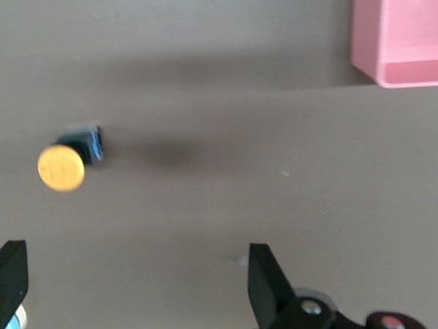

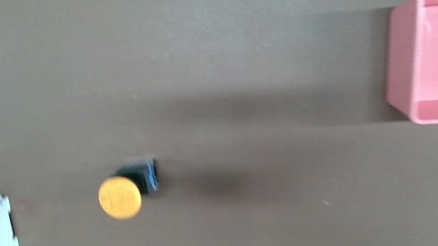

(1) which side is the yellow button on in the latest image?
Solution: Left
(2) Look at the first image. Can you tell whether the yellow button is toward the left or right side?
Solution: Left
